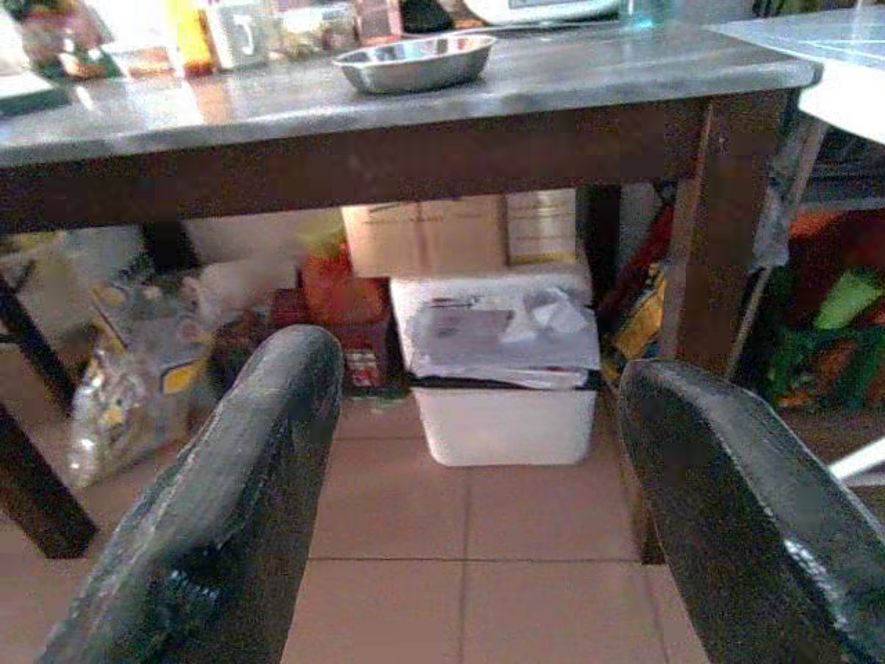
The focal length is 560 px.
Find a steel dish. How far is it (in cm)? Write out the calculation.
Location: (415, 62)
Edges: (343, 73), (489, 55)
Size in the image = sqrt((489 - 343)^2 + (73 - 55)^2) = 147 px
Real size: about 13.3 cm
Distance = focal length * real size / size in the image = 560 * 13.3 / 147 = 50.7 cm
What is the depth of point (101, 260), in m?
1.154
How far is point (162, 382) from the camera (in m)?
1.117
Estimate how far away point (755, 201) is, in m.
0.525
